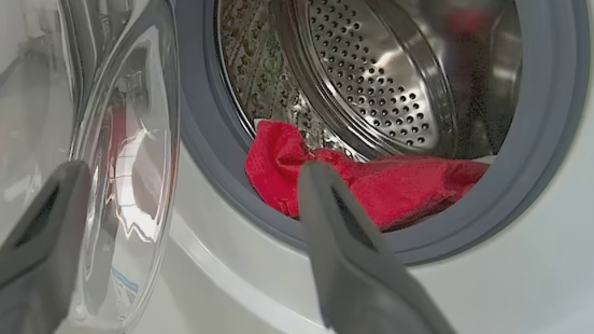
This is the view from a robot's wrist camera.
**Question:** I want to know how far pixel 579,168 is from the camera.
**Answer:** 13 in.

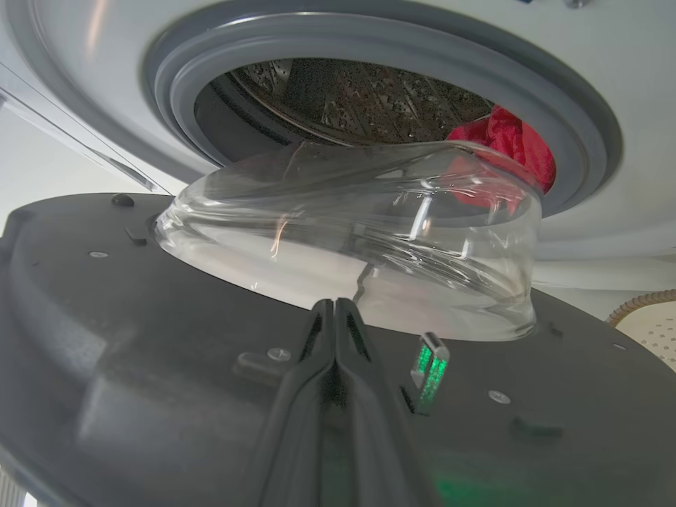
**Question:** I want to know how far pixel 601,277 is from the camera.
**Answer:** 16 in.

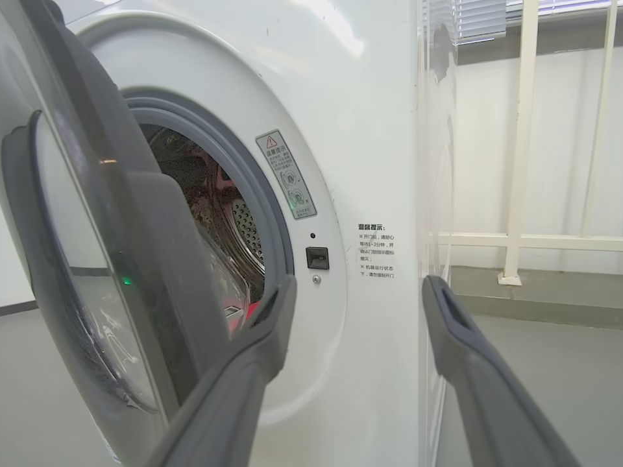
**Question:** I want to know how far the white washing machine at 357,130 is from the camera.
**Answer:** 9 in.

